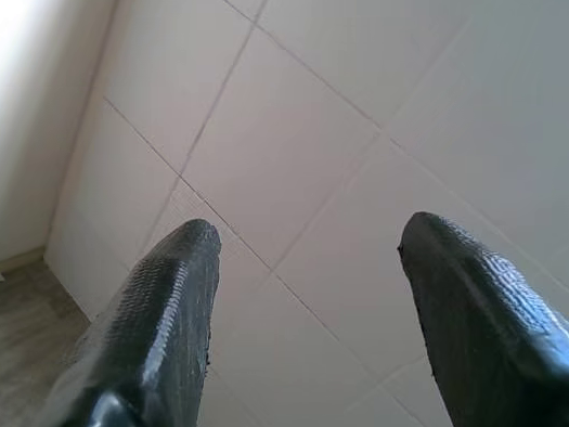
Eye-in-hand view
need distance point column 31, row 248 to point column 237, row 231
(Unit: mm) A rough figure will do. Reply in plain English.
Looks like 509 mm.
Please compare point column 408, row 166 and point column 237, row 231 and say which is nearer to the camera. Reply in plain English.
Closer: point column 408, row 166
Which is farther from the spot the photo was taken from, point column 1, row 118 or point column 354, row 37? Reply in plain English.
Point column 1, row 118, it's more distant.
